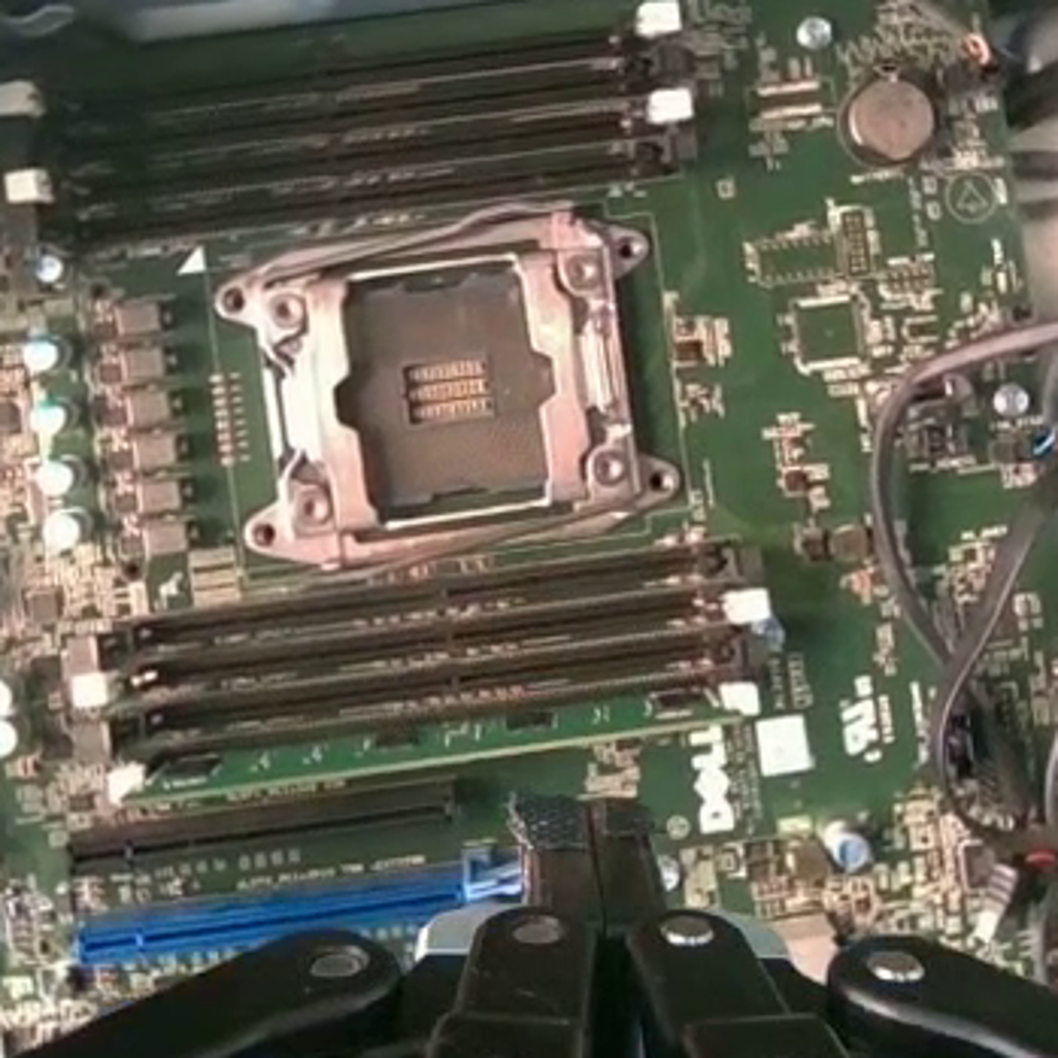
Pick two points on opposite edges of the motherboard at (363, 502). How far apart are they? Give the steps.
Actual size ≈ 21.8 cm
Endpoints: (311, 32), (412, 935)
Apparent size = √((412 − 311)² + (935 − 32)²) = 909 px
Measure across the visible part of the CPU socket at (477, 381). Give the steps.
Actual size ≈ 8.3 cm
Endpoints: (273, 409), (621, 363)
Apparent size = √((621 − 273)² + (409 − 363)²) = 351 px
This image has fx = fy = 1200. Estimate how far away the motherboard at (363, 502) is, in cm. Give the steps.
Distance = focal length × actual size ÷ apparent size = 1200 × 21.8 ÷ 909 = 28.8 cm
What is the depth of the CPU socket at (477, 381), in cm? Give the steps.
Distance = focal length × actual size ÷ apparent size = 1200 × 8.3 ÷ 351 = 28.4 cm
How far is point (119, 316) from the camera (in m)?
0.282
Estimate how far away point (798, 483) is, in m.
0.289
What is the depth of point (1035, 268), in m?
0.311
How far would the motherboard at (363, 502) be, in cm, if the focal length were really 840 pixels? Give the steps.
Distance = focal length × actual size ÷ apparent size = 840 × 21.8 ÷ 909 = 20.1 cm
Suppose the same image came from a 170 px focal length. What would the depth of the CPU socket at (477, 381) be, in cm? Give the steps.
Distance = focal length × actual size ÷ apparent size = 170 × 8.3 ÷ 351 = 4.0 cm
